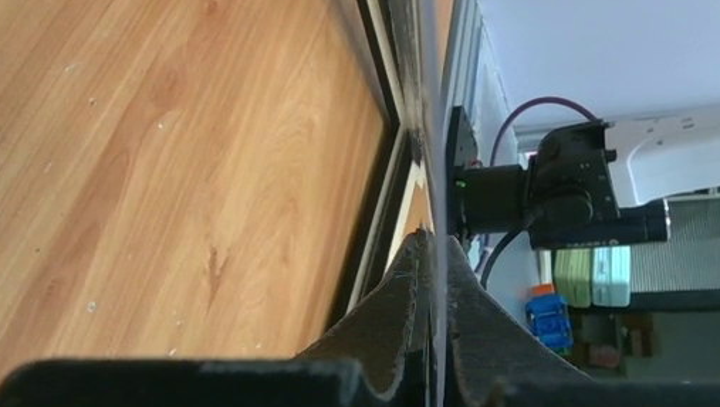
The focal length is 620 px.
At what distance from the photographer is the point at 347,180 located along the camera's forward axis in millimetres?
373

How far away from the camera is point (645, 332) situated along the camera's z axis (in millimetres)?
4254

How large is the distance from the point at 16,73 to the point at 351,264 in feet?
0.723

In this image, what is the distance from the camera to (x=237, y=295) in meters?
0.270

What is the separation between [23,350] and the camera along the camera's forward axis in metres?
0.182

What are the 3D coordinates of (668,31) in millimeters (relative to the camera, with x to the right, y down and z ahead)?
(390, -217, 725)

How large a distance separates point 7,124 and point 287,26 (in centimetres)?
16.9

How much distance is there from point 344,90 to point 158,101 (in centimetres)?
16.2

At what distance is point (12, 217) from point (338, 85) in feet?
0.724

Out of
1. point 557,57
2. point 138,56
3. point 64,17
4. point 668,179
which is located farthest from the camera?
point 557,57

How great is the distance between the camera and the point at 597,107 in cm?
85.0

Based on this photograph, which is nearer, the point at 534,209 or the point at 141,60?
the point at 141,60

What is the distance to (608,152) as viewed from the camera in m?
0.474

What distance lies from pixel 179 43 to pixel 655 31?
2.209 ft

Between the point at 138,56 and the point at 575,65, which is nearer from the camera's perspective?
the point at 138,56

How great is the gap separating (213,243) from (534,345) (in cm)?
19.5

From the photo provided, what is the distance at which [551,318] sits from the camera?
2.695 ft

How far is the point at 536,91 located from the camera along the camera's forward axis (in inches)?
33.52

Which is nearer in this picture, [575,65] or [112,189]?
[112,189]

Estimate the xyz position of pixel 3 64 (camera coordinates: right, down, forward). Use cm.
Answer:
(-9.8, -3.9, 18.1)

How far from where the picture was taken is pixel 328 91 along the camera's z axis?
35.8cm

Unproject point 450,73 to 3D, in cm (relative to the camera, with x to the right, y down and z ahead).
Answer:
(9.3, -13.2, 61.2)

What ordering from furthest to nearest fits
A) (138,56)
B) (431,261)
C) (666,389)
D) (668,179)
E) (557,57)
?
(557,57) → (668,179) → (138,56) → (431,261) → (666,389)
